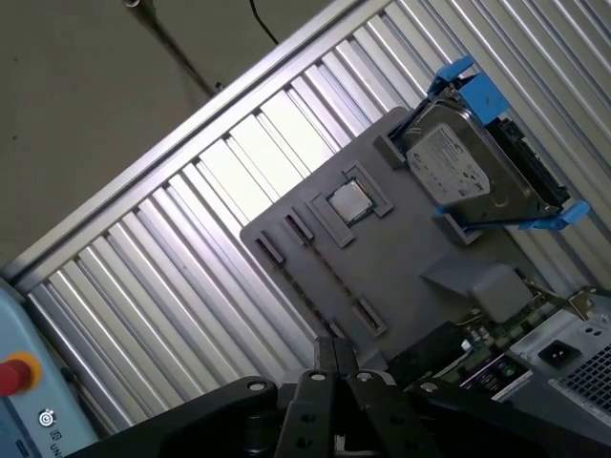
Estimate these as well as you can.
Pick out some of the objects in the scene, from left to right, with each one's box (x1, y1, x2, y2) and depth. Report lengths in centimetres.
1. blue control box: [0, 289, 97, 458]; 34.3 cm
2. square CPU chip: [327, 179, 374, 225]; 36.2 cm
3. silver hard drive: [395, 88, 565, 226]; 25.8 cm
4. green circuit board: [465, 295, 558, 349]; 30.2 cm

